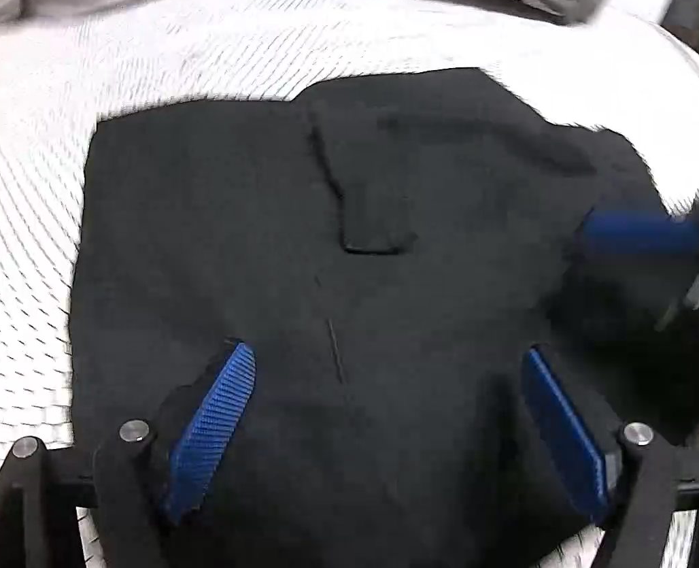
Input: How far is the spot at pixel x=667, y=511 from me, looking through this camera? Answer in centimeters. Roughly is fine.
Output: 5 cm
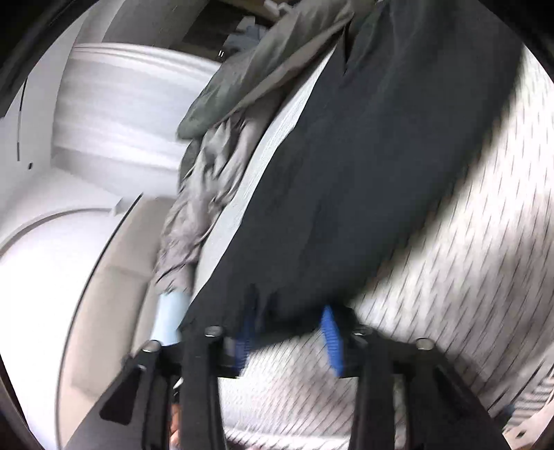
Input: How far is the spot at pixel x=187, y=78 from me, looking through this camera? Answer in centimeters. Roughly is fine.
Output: 121 cm
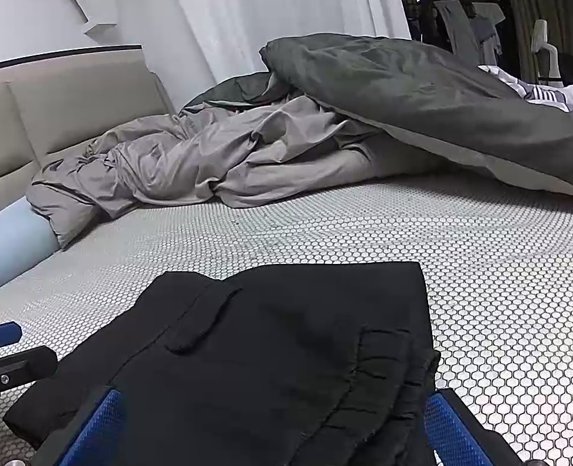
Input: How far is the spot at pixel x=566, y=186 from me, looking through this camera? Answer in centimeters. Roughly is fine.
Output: 42 cm
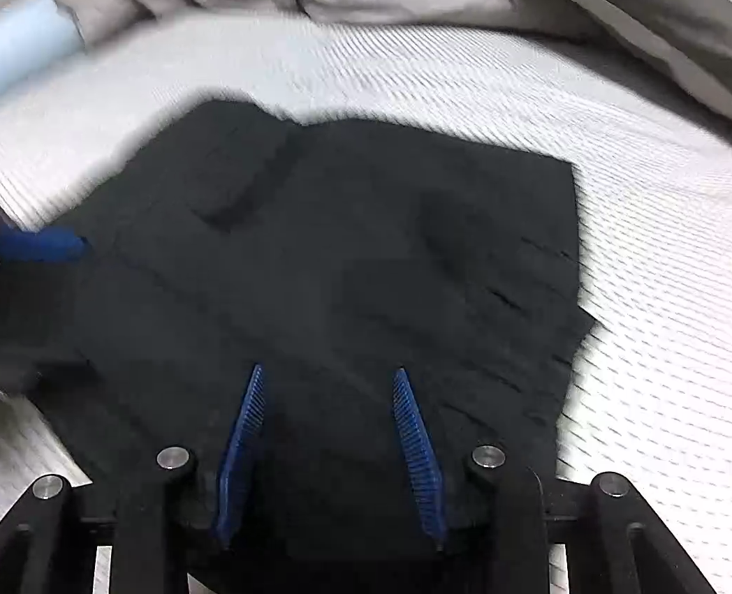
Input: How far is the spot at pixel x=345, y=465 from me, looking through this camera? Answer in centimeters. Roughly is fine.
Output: 13 cm
